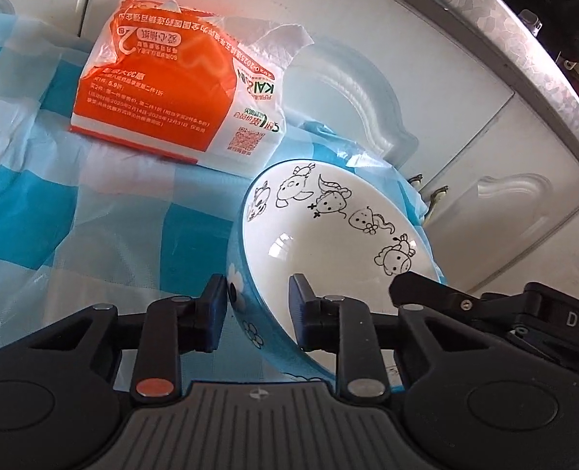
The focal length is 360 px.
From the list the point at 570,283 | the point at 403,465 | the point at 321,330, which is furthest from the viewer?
the point at 570,283

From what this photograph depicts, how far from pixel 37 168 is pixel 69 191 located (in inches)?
0.93

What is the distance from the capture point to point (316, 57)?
23.4cm

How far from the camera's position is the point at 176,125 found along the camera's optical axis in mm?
184

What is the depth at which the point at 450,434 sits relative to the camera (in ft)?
0.16

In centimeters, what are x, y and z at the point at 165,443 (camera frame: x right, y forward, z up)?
(-1.9, 4.7, -3.4)

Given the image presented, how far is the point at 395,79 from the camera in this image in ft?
0.83

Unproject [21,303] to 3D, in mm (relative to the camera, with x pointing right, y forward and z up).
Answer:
(-108, 115, -32)

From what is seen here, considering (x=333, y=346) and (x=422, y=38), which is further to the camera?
(x=422, y=38)

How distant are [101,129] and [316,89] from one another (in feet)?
0.53

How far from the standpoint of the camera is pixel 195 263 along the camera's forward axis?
0.581ft

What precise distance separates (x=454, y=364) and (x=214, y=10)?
0.841ft

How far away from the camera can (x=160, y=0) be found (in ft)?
0.69

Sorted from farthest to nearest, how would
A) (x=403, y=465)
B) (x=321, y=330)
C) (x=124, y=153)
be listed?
(x=124, y=153)
(x=321, y=330)
(x=403, y=465)

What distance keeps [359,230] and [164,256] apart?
0.346 feet

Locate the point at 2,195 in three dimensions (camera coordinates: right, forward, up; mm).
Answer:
(-138, 131, 14)

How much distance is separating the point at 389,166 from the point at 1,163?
0.31m

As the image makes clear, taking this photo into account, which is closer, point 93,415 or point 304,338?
point 93,415

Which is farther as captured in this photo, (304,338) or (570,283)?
(570,283)

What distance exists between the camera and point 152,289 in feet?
0.51

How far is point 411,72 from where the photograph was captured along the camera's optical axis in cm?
24.9

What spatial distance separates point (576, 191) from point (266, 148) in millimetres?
544

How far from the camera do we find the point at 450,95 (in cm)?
27.3
